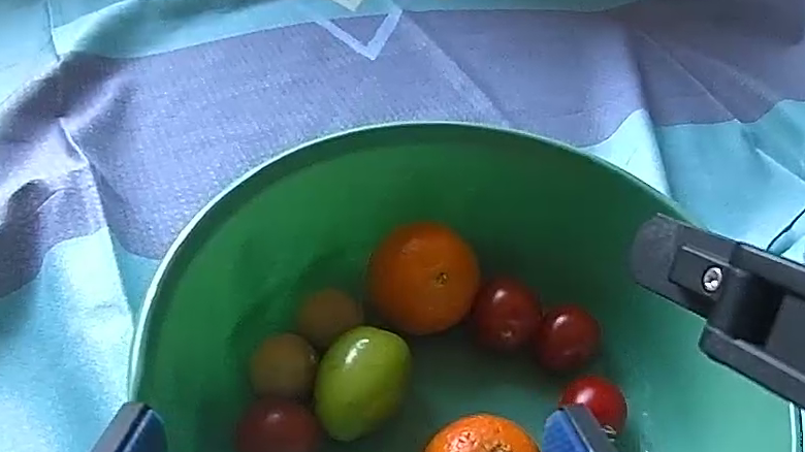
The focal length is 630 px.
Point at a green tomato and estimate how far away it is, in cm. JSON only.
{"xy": [361, 382], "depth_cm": 21.3}
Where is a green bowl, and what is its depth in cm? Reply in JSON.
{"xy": [195, 277], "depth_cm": 19.4}
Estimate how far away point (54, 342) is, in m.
0.225
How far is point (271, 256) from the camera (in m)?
0.233
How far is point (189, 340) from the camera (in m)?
0.193
